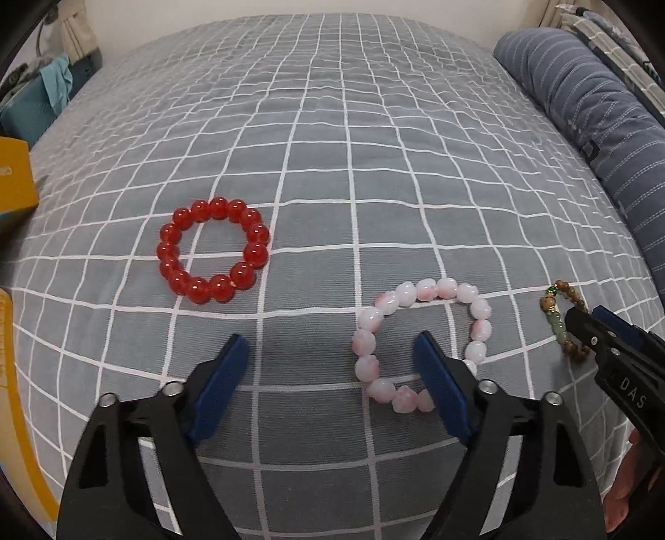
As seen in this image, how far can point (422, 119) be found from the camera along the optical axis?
0.24 m

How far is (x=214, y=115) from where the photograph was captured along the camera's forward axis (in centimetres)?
22.8

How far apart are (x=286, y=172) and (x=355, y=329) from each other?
4.85 inches

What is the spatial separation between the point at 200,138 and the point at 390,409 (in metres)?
0.27

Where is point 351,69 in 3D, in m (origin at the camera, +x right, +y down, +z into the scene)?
(0.034, -0.331, 0.317)

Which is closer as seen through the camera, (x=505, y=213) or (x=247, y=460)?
(x=247, y=460)

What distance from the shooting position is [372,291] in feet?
0.43

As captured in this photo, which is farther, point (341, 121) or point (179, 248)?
point (341, 121)

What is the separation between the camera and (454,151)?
0.21 metres

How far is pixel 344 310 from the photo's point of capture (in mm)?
124

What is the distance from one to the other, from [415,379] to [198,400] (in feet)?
0.30

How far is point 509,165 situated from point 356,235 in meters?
0.22

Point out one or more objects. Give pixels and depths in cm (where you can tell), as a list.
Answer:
- pink bead bracelet [365,342]
- bed [332,124]: 21.7 cm
- red bead bracelet [213,250]

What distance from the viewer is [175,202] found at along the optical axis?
0.516 ft

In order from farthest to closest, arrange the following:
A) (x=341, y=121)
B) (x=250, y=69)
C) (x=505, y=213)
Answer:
(x=250, y=69) → (x=341, y=121) → (x=505, y=213)

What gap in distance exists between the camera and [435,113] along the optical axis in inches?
10.08

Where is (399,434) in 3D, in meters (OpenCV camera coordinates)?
(0.031, 0.072, 0.095)

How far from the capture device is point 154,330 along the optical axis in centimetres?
11.1
